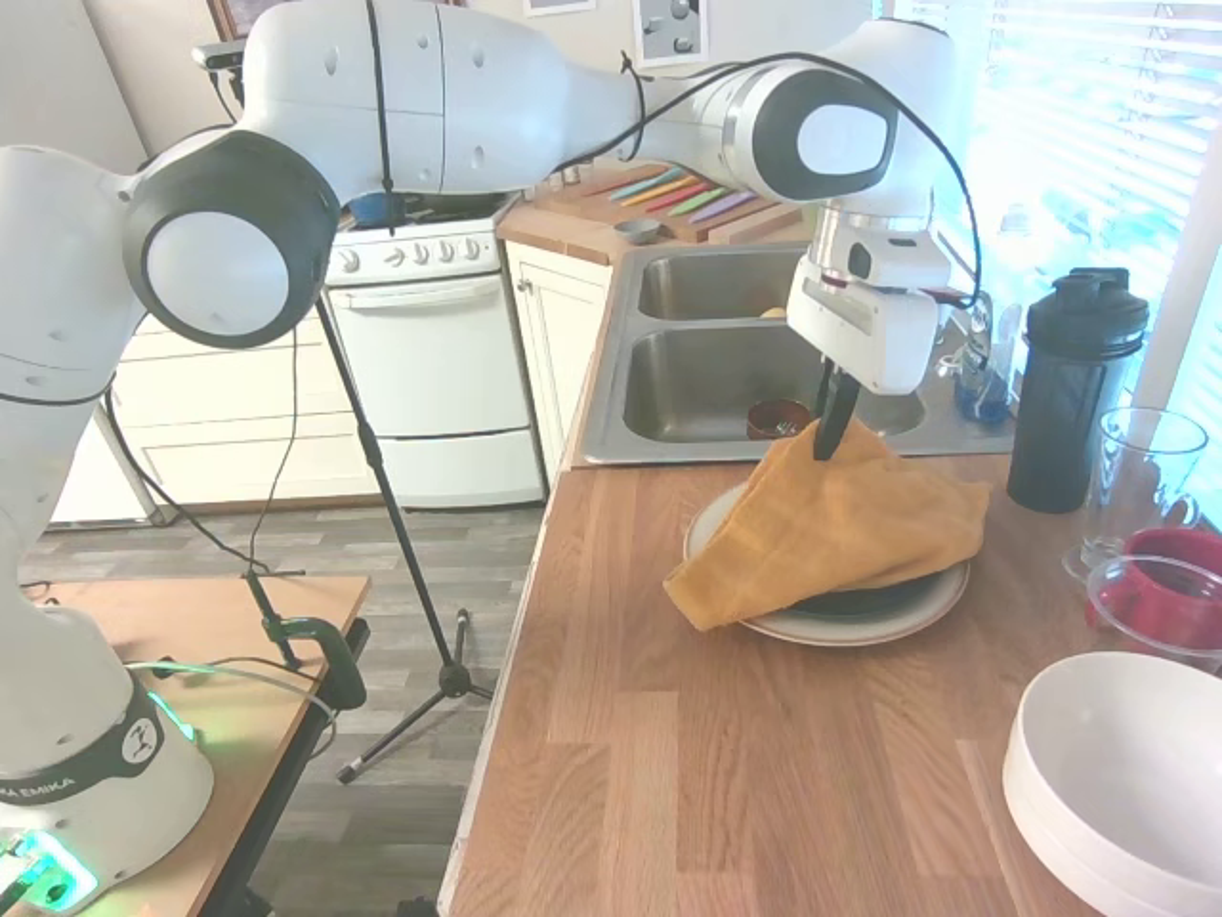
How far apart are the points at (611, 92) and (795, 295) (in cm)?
26.2
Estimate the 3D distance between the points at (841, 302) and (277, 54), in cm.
44.5
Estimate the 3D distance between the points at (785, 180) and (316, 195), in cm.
31.1
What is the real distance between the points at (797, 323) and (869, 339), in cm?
14.3
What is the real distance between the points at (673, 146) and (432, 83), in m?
0.242
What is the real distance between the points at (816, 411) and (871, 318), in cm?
12.8
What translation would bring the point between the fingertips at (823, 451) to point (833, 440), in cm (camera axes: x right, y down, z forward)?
0.4, -1.0, -1.6
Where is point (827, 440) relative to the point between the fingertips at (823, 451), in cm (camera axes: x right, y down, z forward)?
-0.1, -1.0, -1.7
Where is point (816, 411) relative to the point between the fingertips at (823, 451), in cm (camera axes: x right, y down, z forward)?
-1.0, -3.7, -1.1
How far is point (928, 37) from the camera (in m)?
0.515
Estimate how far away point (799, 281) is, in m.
0.703
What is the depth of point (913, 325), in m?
0.544
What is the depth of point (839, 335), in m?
0.622
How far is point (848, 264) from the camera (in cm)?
57.0
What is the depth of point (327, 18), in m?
0.409
